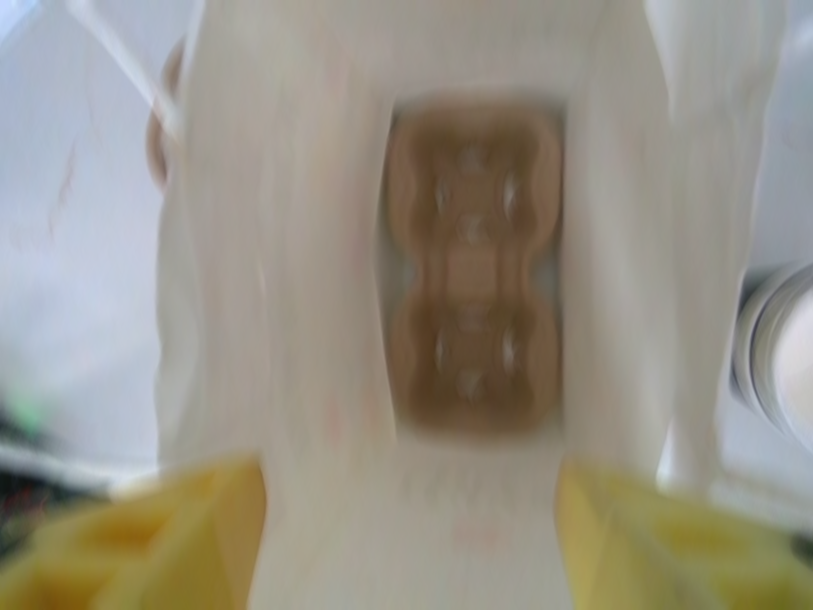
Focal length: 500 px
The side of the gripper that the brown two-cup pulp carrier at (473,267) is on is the right.
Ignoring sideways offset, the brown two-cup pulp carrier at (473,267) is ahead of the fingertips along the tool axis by twenty-two centimetres.
